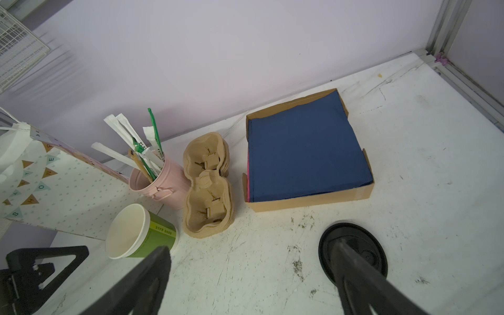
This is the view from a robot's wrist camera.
Is the cup at (142,231) left or right of the robot hand?
Answer: left
Give me the depth of the cup at (142,231). Answer in millimeters.
Answer: 298 millimetres
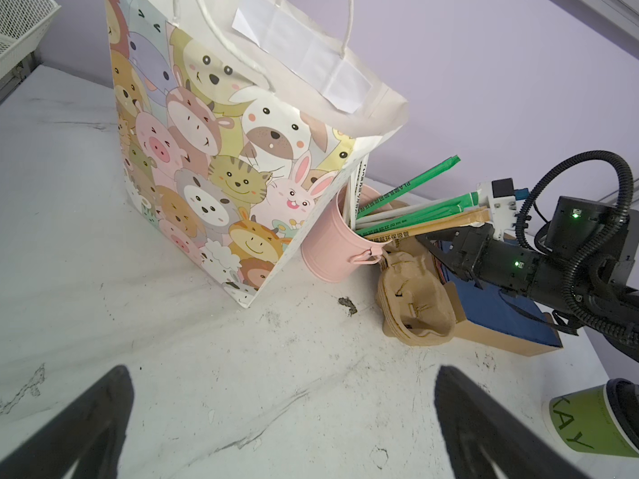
Is the cartoon-animal paper bag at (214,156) left or right of the robot hand?
Answer: left
Give me the depth of the cartoon-animal paper bag. Answer in millimeters.
Answer: 241 millimetres
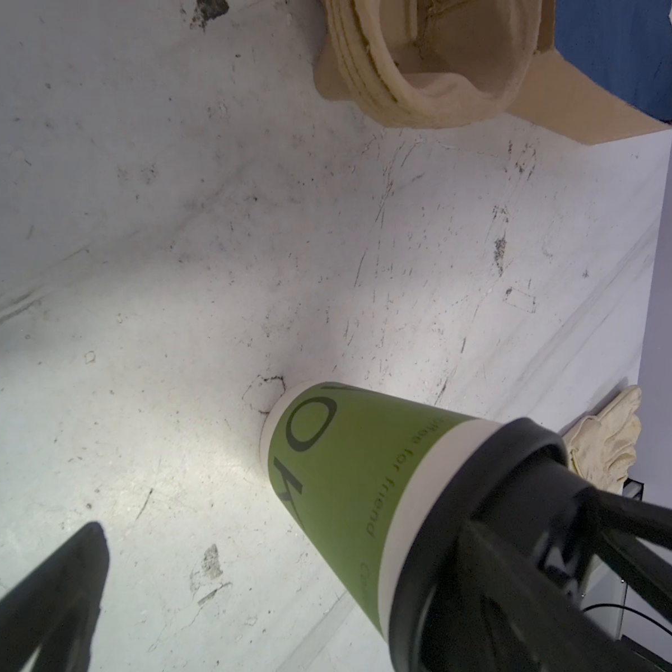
Is the black lid at (516,448) left or right of the robot hand?
Answer: right
Give me the depth of the black lid at (516,448). Answer in millimeters.
Answer: 111 millimetres
